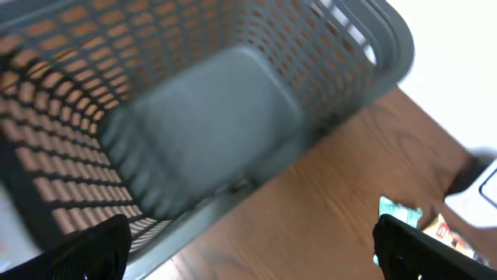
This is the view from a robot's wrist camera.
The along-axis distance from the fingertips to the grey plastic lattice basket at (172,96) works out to forty-one centimetres.
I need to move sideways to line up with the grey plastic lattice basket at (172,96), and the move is fifteen centimetres left.
